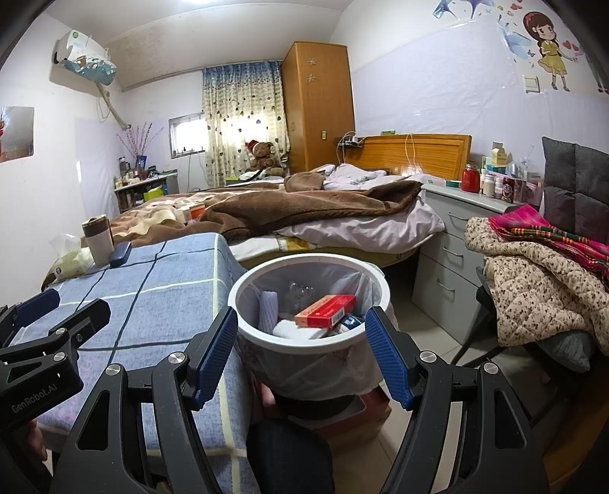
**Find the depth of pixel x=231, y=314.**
0.109 m

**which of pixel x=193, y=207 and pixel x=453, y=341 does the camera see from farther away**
pixel x=193, y=207

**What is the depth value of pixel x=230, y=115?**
2.428 m

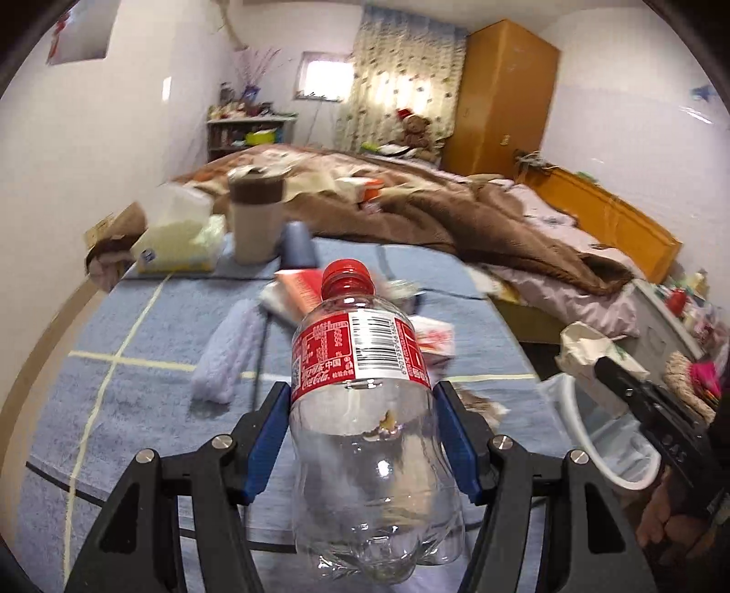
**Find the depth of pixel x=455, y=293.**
0.414 m

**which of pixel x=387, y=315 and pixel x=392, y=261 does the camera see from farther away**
pixel x=392, y=261

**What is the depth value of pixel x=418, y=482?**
0.076 m

